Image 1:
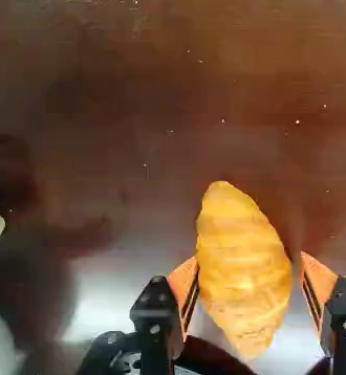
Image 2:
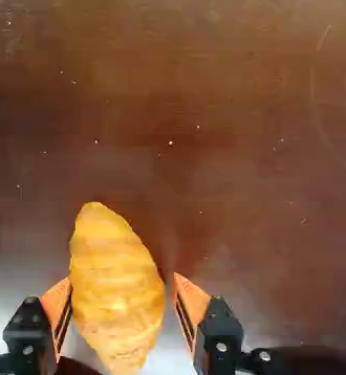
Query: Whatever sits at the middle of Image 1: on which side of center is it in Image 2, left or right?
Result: Left.
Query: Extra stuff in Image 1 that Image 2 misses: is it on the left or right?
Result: Left.
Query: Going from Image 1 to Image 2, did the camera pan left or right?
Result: Right.
